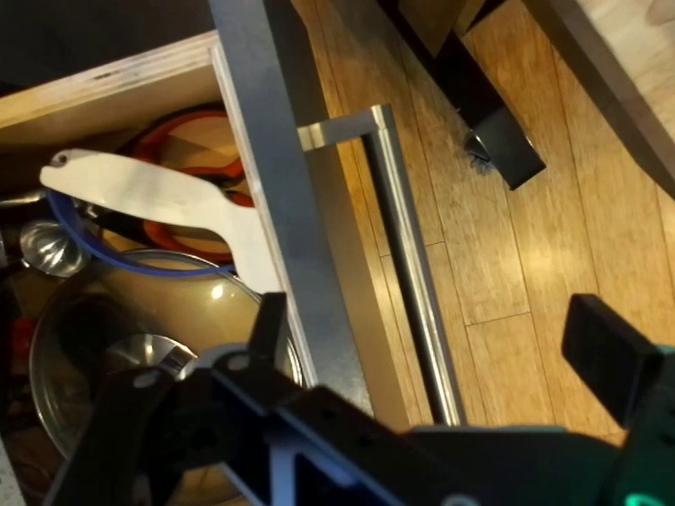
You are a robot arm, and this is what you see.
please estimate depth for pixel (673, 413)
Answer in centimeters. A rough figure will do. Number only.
9

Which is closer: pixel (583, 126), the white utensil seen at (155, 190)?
white utensil seen at (155, 190)

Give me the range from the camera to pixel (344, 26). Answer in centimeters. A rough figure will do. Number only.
105

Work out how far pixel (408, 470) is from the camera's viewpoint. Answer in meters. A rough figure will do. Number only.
0.07

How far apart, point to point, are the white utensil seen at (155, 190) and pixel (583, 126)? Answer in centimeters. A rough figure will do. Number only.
101

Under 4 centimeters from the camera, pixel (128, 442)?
No.

